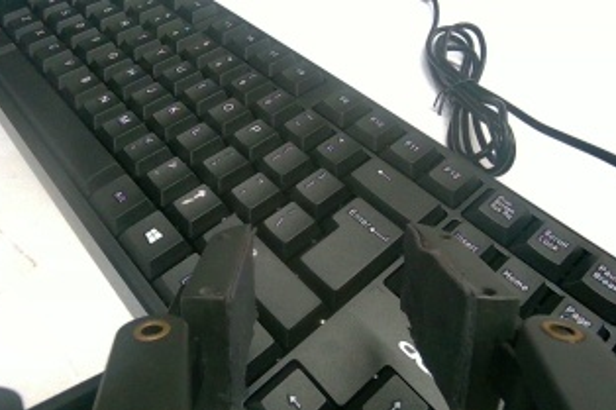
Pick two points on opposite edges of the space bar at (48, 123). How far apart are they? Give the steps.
Physical span ~ 1.7 cm
Opposite edges: (37, 133), (68, 108)
Span in pixels = sqrt((68 - 37)**2 + (133 - 108)**2) = 40 px
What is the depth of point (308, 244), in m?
0.146
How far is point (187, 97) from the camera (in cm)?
18.7
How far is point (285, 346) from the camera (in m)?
0.126
